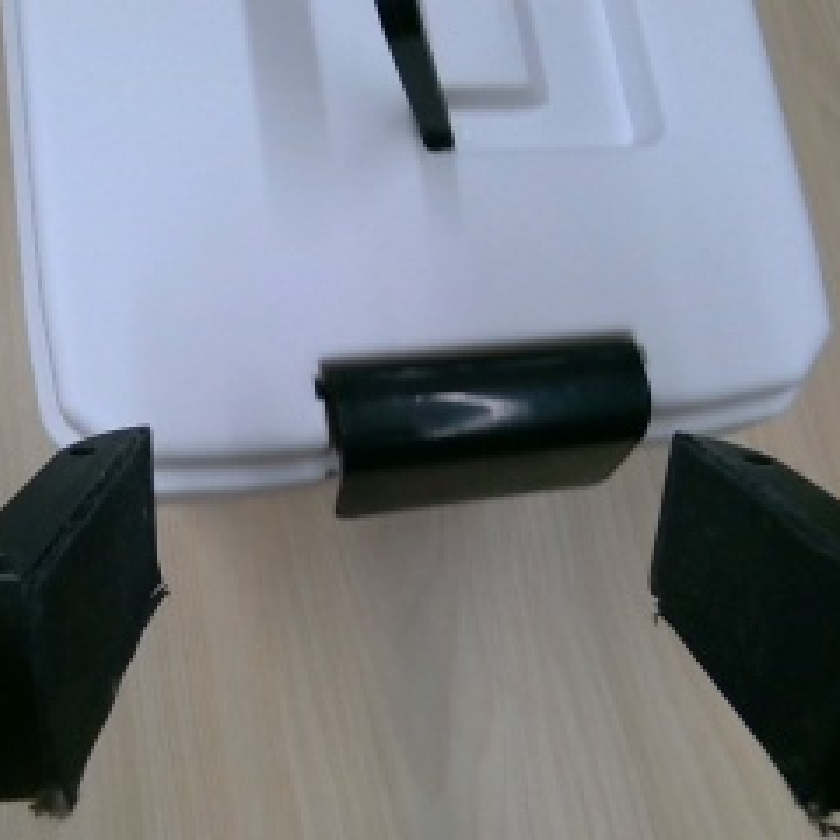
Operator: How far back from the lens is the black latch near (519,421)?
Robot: Approx. 0.156 m
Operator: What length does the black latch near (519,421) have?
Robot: Approx. 0.068 m
